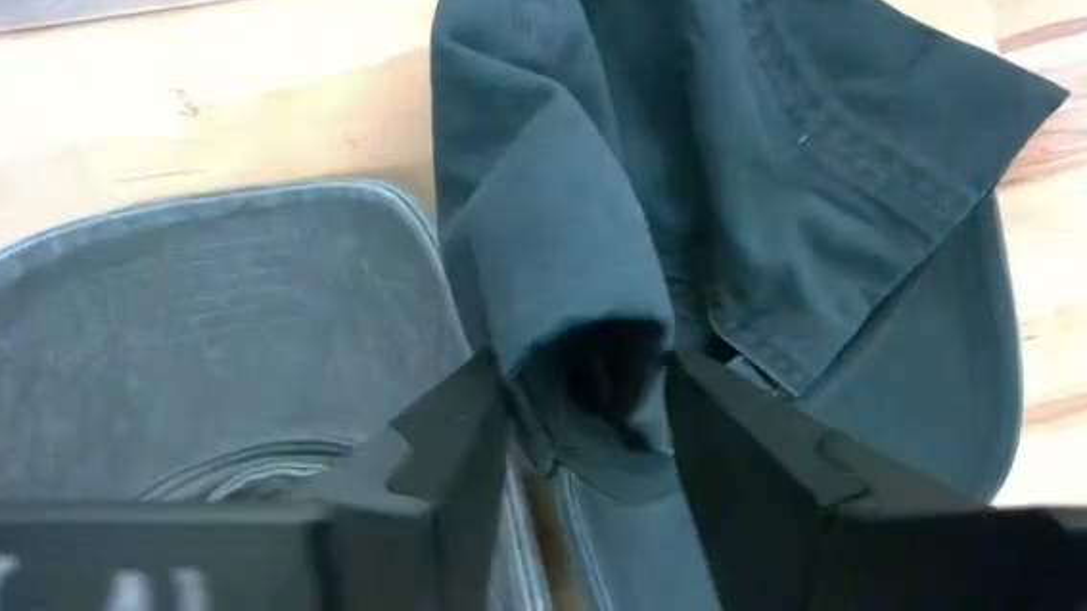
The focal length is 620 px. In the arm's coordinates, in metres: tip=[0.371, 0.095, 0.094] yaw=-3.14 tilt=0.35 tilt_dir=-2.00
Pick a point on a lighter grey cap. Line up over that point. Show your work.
Lighter grey cap: at (173, 343)
Going straight down, the gripper lands at: (596, 379)
Gap right in the image ~ -0.102 m
Gap up in the image ~ -0.002 m
Image right, in the arm's axes = (cos(yaw), sin(yaw)) = (cos(-3.14), sin(-3.14)) = (-1.000, -0.002)
Image up, in the arm's axes = (-sin(yaw), cos(yaw)) = (0.002, -1.000)
Move = gap right * image right + gap up * image up = -0.102 * (-1.000, -0.002) + (-0.002) * (0.002, -1.000) = (0.102, 0.002) m
Goal = tip + move = (0.371, 0.095) + (0.102, 0.002) = (0.473, 0.097) m
Length of the move = sqrt(0.102**2 + 0.002**2) = 0.102 m
Lined up to begin with (within 0.02 m)? 0.102 >= 0.02, so no
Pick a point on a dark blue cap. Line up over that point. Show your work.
Dark blue cap: at (767, 171)
Going straight down, the gripper lands at: (596, 379)
Gap right in the image ~ 0.062 m
Gap up in the image ~ 0.046 m
Image right, in the arm's axes = (cos(yaw), sin(yaw)) = (cos(-3.14), sin(-3.14)) = (-1.000, -0.002)
Image up, in the arm's axes = (-sin(yaw), cos(yaw)) = (0.002, -1.000)
Move = gap right * image right + gap up * image up = 0.062 * (-1.000, -0.002) + 0.046 * (0.002, -1.000) = (-0.062, -0.046) m
Goal = tip + move = (0.371, 0.095) + (-0.062, -0.046) = (0.309, 0.049) m
Length of the move = sqrt((-0.062)**2 + (-0.046)**2) = 0.077 m
Lined up to begin with (within 0.02 m)? 0.077 >= 0.02, so no
